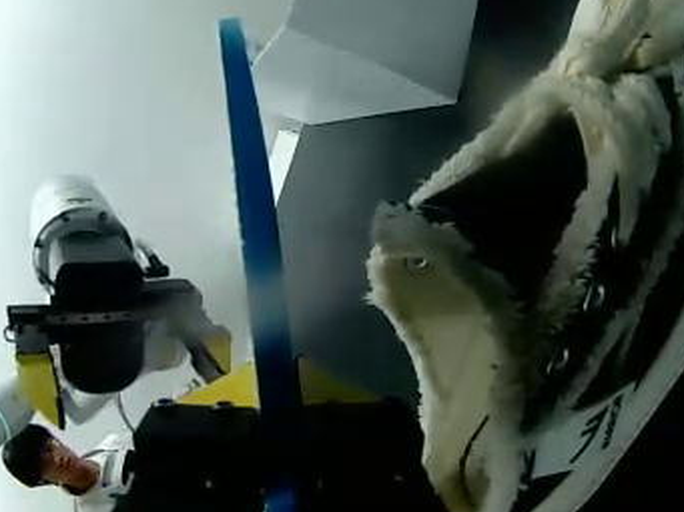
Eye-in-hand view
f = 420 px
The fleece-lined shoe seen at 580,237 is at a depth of 8.8cm.
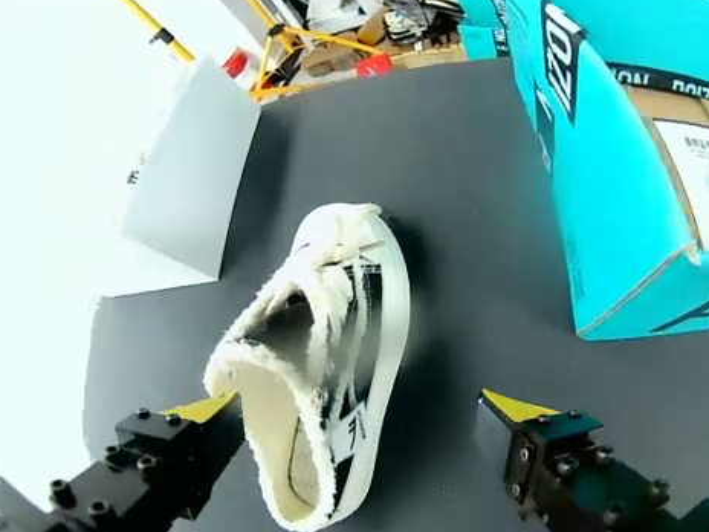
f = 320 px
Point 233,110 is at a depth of 40.0cm.
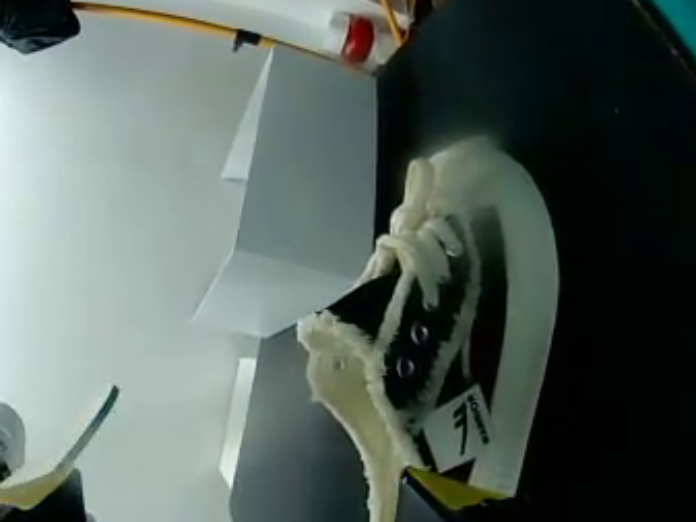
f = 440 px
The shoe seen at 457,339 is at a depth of 20.3cm.
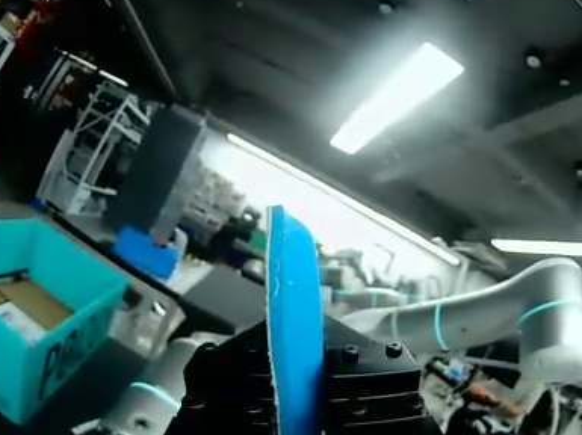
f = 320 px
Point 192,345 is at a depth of 40.0cm.
